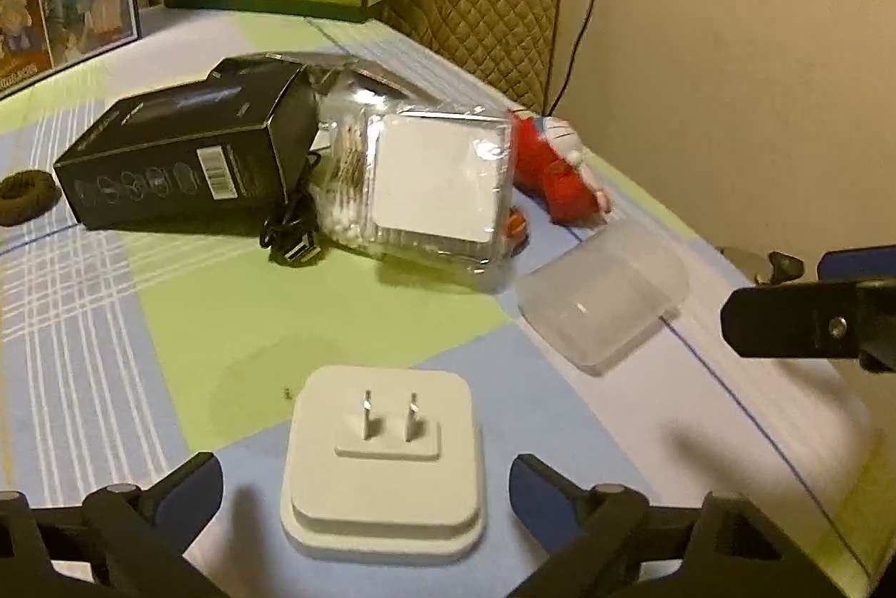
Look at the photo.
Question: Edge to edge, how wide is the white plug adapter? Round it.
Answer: Best guess: 6cm.

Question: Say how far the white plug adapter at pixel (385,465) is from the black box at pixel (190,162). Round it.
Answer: Best guess: 17cm.

